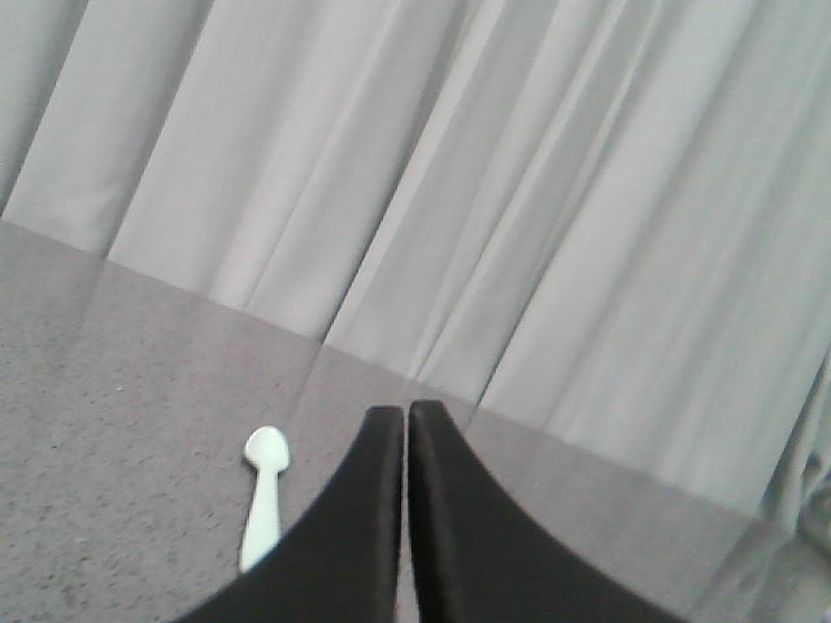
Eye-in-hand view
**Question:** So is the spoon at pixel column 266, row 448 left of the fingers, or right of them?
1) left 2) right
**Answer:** 1

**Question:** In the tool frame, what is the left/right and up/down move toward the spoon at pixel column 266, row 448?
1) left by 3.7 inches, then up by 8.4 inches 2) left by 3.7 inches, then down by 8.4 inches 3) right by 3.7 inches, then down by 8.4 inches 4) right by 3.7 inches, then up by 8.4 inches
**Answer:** 2

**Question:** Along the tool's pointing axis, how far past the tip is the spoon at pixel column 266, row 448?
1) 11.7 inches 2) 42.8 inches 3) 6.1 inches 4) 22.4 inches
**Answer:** 1

